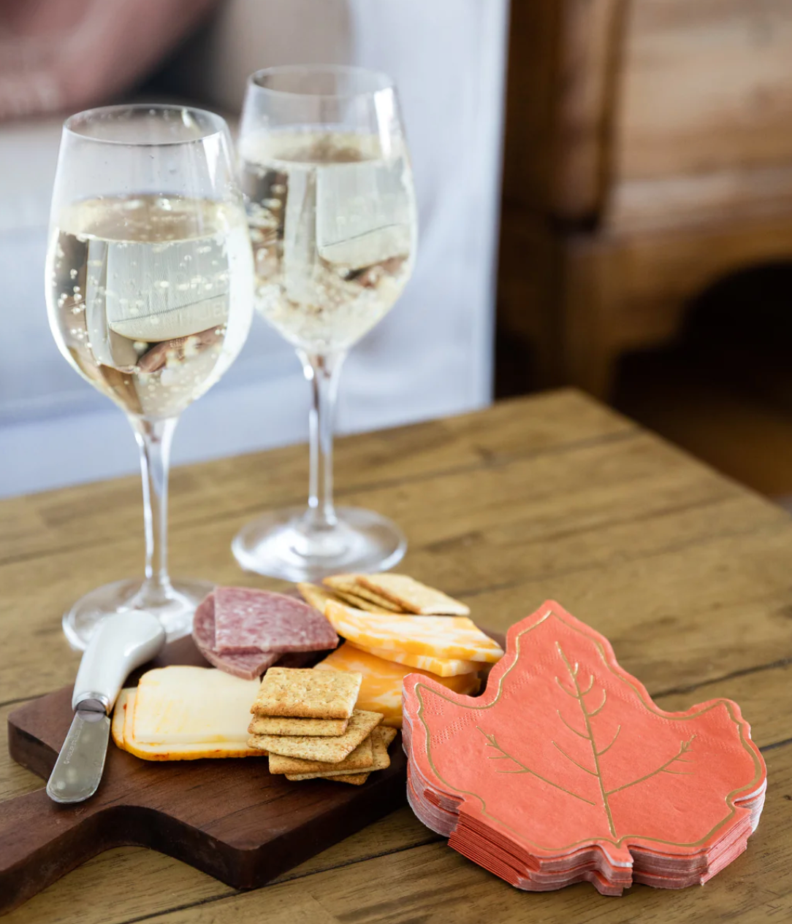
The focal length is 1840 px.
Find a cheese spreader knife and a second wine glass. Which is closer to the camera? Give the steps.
Cheese spreader knife: at (99, 699), depth ≈ 71.2 cm
Second wine glass: at (325, 280), depth ≈ 83.4 cm
Depths: 71.2 < 83.4
Answer: cheese spreader knife
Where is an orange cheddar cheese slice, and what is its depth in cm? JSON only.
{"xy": [413, 633], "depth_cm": 73.1}
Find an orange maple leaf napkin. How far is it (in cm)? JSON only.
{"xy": [581, 768], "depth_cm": 67.5}
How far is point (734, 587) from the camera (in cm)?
86.5
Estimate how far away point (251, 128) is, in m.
0.846
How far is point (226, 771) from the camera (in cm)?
68.9
